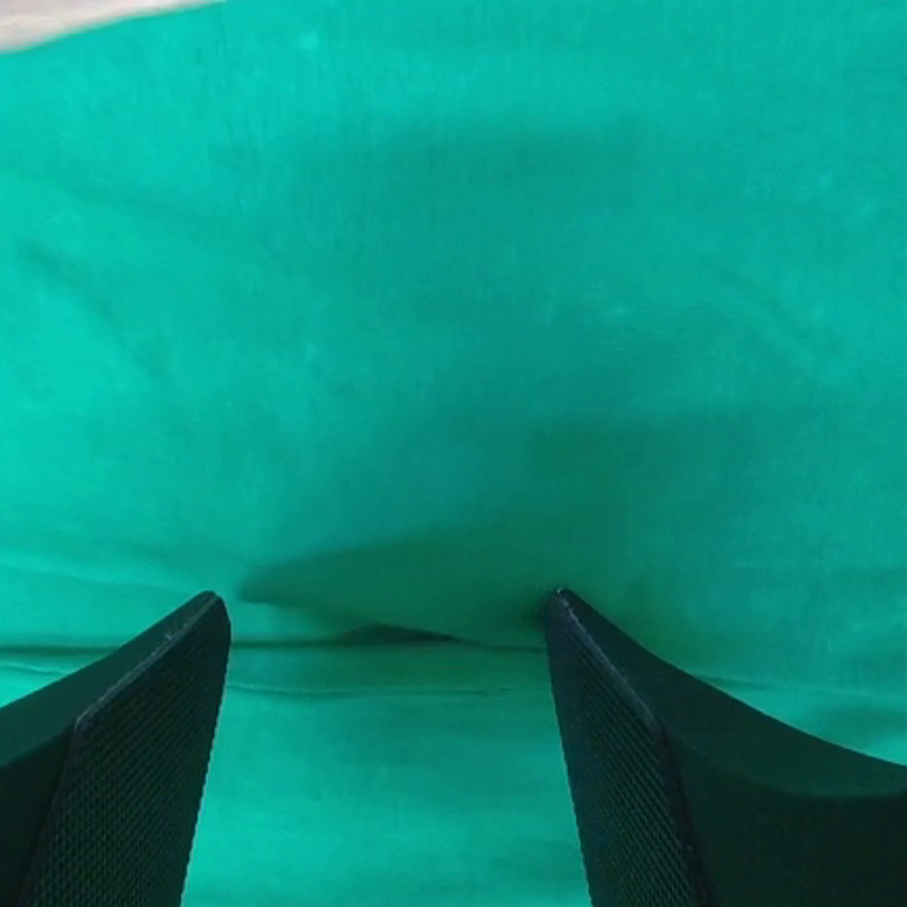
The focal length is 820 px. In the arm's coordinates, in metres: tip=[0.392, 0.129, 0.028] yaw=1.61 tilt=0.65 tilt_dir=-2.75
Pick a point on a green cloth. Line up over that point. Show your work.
Green cloth: pixel (375, 313)
Spot straight below the gripper: (401, 586)
Gap right in the image ≈ -0.005 m
Gap up in the image ≈ 0.052 m
Image right, in the arm's axes = (cos(yaw), sin(yaw)) = (cos(1.61), sin(1.61)) = (-0.039, 0.999)
Image up, in the arm's axes = (-sin(yaw), cos(yaw)) = (-0.999, -0.039)
Move = gap right × image right + gap up × image up = -0.005 × (-0.039, 0.999) + 0.052 × (-0.999, -0.039) = (-0.052, -0.007) m
Target = tip + move = (0.392, 0.129) + (-0.052, -0.007) = (0.340, 0.122) m
Distance to move = √((-0.052)² + (-0.007)²) = 0.052 m
Lined up before the move (within 0.02 m)? 0.052 ≥ 0.02, so no
